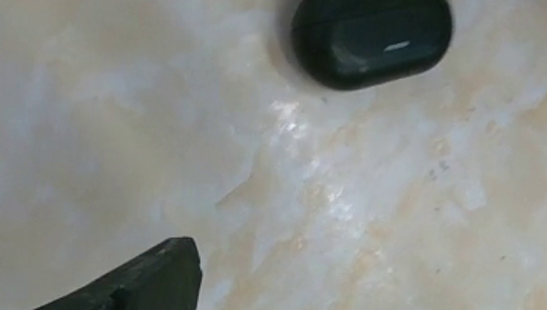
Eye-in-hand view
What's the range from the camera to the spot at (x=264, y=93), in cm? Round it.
25 cm
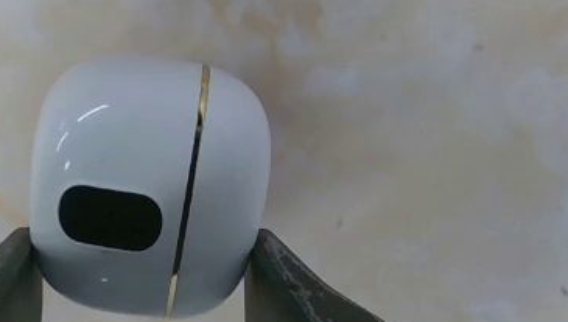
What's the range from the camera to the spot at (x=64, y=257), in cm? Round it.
12 cm
